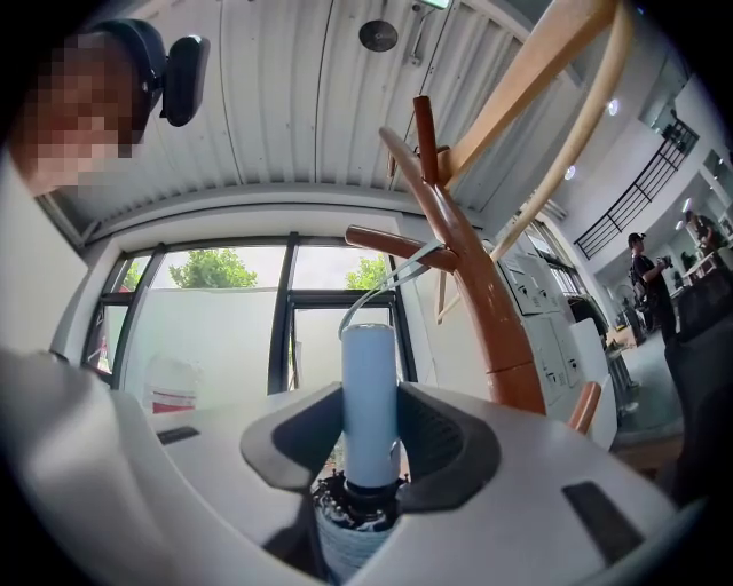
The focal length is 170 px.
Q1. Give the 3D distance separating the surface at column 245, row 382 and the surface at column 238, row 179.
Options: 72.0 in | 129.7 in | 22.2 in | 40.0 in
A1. 72.0 in

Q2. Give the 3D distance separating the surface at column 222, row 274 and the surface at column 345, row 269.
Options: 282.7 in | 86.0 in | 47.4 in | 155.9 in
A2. 47.4 in

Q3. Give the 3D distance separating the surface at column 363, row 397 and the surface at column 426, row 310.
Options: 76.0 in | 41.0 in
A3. 41.0 in

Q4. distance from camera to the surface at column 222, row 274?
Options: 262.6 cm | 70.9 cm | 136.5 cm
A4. 136.5 cm

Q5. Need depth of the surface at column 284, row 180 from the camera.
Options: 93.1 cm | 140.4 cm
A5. 140.4 cm

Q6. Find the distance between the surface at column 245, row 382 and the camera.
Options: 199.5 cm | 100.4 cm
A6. 100.4 cm

